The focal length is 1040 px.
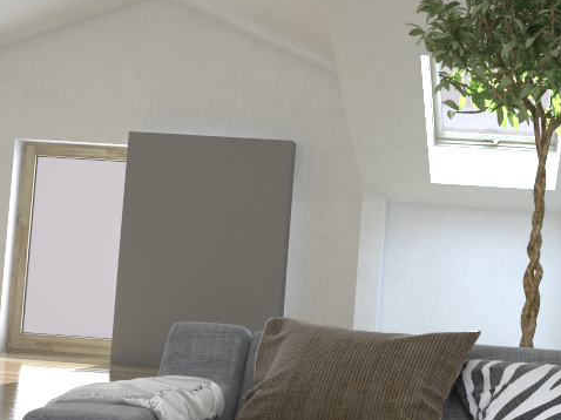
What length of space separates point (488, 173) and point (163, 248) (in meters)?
3.31

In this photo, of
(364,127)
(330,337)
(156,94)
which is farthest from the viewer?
(156,94)

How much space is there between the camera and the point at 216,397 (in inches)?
95.4

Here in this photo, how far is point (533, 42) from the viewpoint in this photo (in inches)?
110

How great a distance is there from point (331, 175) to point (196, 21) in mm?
2069

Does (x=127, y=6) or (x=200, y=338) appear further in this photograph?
(x=127, y=6)

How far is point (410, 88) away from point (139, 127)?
391 centimetres

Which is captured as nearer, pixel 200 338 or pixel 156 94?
pixel 200 338

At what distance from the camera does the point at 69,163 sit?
36.3 feet

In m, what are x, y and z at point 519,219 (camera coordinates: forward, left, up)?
(9.00, -2.10, -0.08)

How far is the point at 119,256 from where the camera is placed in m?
10.3

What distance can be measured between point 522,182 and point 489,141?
17.7 inches

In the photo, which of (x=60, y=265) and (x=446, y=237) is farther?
(x=60, y=265)

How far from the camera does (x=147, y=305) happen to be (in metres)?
10.2

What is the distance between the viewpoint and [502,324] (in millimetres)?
8948

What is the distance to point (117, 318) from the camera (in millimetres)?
10246

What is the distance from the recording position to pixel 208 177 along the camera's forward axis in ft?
33.4

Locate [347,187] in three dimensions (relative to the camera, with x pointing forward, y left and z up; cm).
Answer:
(1021, -66, 22)

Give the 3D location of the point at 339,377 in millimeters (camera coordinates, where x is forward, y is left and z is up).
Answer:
(2389, -136, -385)

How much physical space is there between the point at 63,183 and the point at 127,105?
1.07 meters

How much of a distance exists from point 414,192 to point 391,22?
241 cm

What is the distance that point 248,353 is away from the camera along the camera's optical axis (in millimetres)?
2717

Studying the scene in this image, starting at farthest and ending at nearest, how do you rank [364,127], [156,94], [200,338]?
[156,94], [364,127], [200,338]
